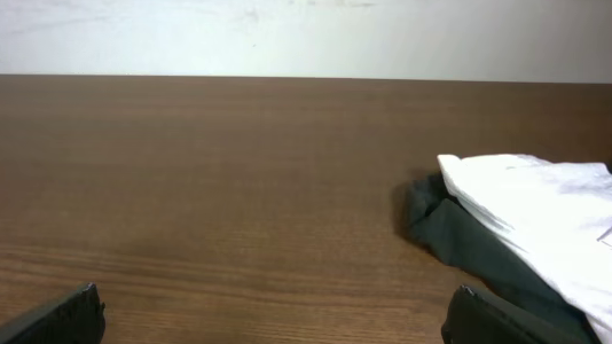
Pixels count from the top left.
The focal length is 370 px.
Question: Toward which side of the image, left or right, must the white shirt @ (x=552, y=212) move to be horizontally centred?
Answer: left

Question: Are the fingers to the right of the dark garment @ (x=463, y=241)?
Answer: no

Question: Does the gripper undershoot the dark garment @ (x=463, y=241) with its fingertips when it advances 13 cm in its pointing direction?
Answer: yes

